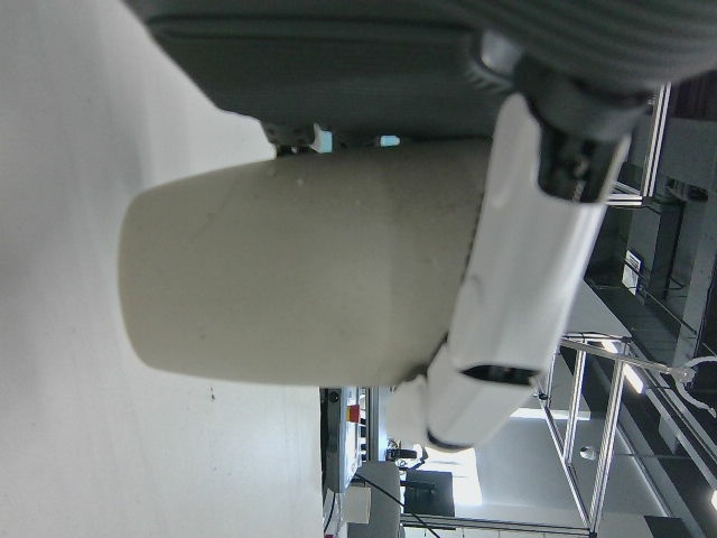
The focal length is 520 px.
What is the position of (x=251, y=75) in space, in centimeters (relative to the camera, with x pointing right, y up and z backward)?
(-2.7, 4.7, -12.7)

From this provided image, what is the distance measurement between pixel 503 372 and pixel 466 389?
0.037ft

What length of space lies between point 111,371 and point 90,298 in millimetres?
37

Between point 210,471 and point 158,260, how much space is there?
232 millimetres

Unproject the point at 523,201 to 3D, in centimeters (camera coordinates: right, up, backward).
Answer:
(3.6, 1.4, -11.3)

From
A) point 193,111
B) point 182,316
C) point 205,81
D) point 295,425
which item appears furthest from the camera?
point 295,425

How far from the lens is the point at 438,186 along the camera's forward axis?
0.492 feet

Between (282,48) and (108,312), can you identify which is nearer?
(282,48)

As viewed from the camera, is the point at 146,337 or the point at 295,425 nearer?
the point at 146,337

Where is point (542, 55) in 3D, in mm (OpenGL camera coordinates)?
(35, 41, -100)

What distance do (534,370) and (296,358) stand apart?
2.77 inches

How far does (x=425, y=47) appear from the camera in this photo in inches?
4.33

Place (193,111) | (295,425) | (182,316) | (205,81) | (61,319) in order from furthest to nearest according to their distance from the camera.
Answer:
1. (295,425)
2. (193,111)
3. (61,319)
4. (182,316)
5. (205,81)

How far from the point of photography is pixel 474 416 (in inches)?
5.77

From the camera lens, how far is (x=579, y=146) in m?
0.106

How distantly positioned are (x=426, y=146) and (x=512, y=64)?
50 mm

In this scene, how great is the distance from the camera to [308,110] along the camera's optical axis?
0.458 ft

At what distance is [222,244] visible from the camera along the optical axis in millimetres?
160

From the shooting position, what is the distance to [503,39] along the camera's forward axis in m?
0.107

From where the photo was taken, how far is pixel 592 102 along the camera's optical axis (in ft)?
0.337

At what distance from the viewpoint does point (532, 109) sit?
109mm

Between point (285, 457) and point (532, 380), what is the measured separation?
0.450 meters

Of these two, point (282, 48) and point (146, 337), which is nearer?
point (282, 48)
